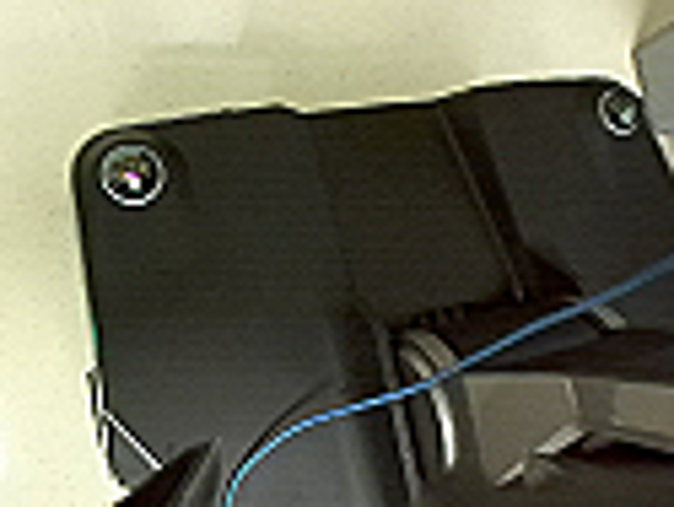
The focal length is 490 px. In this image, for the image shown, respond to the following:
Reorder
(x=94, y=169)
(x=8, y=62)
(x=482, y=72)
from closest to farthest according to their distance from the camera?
(x=94, y=169) → (x=8, y=62) → (x=482, y=72)

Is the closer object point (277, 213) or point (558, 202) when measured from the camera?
point (277, 213)

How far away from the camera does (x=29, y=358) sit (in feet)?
2.00

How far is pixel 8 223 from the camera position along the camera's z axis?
63.1 centimetres

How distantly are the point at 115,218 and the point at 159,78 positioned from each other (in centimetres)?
40.6

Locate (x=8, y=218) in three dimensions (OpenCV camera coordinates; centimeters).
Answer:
(-45.1, -4.8, 63.2)

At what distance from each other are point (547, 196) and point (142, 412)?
0.45 m

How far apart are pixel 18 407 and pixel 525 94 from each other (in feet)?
2.37

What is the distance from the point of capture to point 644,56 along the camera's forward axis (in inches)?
39.87

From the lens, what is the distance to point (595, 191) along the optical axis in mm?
558

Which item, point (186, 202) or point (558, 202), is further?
point (558, 202)

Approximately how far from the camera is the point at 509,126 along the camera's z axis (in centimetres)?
54.5

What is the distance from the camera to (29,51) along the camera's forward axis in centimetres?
67.3

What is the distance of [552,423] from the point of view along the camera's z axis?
287mm

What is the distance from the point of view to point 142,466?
37.9cm

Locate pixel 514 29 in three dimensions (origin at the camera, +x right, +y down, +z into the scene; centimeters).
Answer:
(32.9, -41.8, 94.9)

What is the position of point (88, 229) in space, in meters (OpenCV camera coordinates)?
(-0.210, -0.021, 0.397)

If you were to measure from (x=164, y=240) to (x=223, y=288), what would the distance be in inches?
2.63

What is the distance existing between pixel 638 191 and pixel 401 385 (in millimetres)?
385

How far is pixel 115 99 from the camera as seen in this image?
0.70 meters

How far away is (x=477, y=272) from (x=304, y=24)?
0.54m

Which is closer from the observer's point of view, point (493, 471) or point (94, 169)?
point (493, 471)

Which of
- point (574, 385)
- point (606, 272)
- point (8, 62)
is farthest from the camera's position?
point (8, 62)
